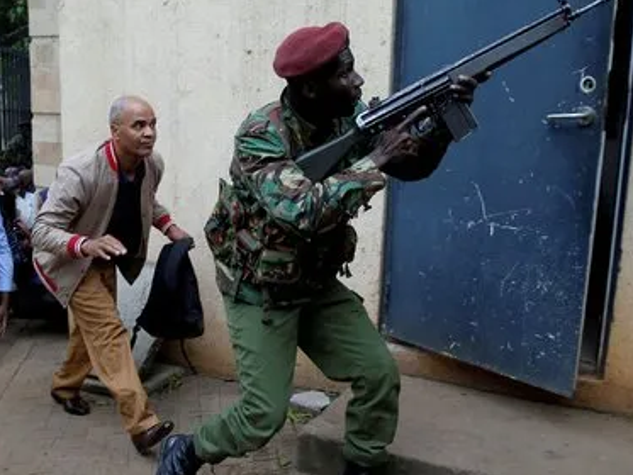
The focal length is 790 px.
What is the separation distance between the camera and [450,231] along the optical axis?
12.4ft

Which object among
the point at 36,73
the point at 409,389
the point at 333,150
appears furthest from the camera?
the point at 36,73

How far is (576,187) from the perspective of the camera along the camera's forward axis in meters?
3.42

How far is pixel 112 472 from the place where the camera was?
3447mm

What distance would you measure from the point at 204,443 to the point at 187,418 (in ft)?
3.71

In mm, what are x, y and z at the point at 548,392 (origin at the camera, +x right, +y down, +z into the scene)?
(1066, 714, 3707)

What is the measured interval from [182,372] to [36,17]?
252 centimetres

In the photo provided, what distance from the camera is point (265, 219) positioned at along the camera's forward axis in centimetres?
263

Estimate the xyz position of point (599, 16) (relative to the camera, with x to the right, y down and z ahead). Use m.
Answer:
(1.15, -0.90, 3.27)

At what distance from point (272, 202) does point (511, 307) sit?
5.29ft

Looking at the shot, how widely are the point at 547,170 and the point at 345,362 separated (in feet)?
4.29

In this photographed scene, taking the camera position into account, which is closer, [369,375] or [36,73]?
[369,375]

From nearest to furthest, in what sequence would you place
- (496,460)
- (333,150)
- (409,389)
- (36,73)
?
(333,150), (496,460), (409,389), (36,73)

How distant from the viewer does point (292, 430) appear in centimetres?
383

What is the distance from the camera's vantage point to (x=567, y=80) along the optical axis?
11.1ft

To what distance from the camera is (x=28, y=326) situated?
5503mm

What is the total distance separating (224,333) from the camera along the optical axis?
14.6ft

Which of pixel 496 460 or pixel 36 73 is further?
pixel 36 73

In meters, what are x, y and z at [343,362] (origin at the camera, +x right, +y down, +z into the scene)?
(0.10, 0.45, 2.89)

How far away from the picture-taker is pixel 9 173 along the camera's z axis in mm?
4717

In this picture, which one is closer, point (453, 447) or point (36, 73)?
point (453, 447)

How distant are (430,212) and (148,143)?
1.38 m

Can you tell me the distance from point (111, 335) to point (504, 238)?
1.86 m
